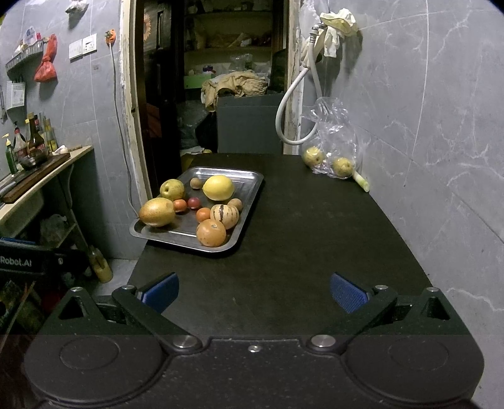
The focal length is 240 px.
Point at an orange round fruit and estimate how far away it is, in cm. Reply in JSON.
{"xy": [211, 233], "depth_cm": 35.8}
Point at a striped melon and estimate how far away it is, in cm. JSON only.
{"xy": [224, 216], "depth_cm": 39.0}
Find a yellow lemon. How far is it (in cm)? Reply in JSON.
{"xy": [218, 188], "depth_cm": 46.9}
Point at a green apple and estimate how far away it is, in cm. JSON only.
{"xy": [172, 189], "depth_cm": 45.0}
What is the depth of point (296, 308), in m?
0.286
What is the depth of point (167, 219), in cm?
40.2
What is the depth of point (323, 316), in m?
0.274
